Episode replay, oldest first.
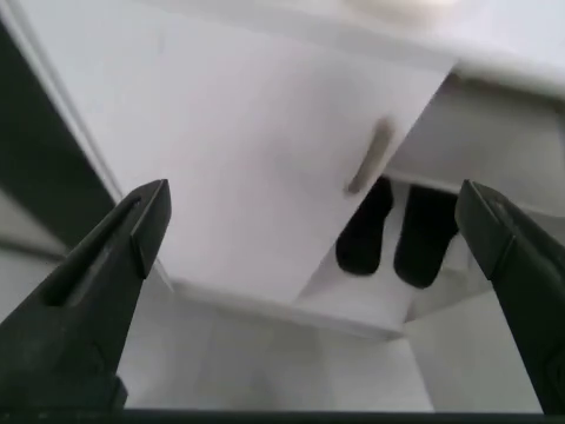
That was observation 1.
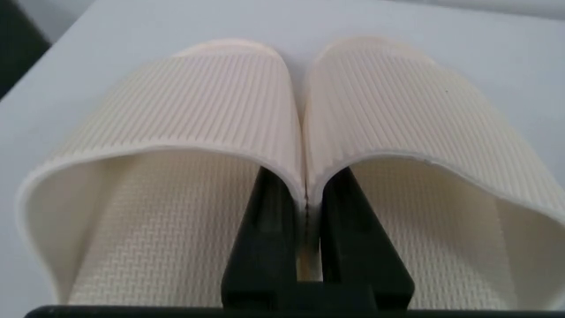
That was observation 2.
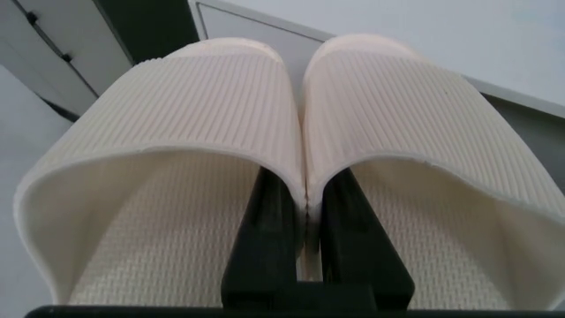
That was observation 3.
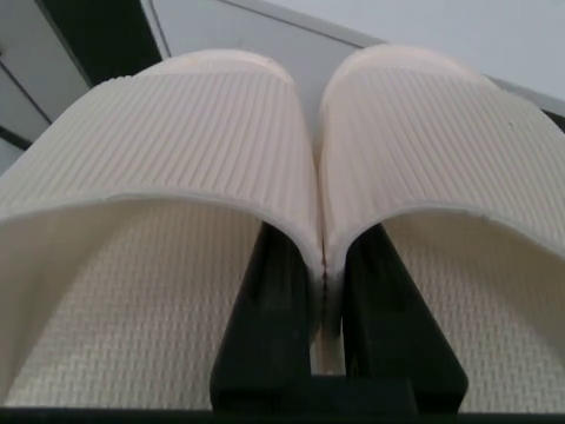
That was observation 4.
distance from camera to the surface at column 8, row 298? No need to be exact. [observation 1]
Looks like 857 millimeters.
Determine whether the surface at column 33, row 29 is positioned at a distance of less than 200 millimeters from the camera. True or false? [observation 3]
false
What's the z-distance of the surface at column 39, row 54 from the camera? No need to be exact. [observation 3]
Estimated at 449 millimeters.
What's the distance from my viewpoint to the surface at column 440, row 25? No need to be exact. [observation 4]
Approximately 324 millimeters.
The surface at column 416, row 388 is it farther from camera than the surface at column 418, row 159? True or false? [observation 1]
true
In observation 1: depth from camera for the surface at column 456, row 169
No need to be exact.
Roughly 475 millimeters.
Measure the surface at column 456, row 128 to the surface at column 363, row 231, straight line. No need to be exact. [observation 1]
204 millimeters
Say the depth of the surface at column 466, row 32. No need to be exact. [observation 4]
Close to 319 millimeters.
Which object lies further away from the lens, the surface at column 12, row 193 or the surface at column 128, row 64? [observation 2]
The surface at column 128, row 64 is deeper.
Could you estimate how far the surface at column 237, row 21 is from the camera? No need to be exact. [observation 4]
330 millimeters or so.
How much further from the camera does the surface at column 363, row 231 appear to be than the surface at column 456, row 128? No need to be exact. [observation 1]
About 114 millimeters further away.
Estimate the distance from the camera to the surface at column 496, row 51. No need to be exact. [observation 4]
It's roughly 306 millimeters from the lens.
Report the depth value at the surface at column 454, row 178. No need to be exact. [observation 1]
I'd say 470 millimeters.
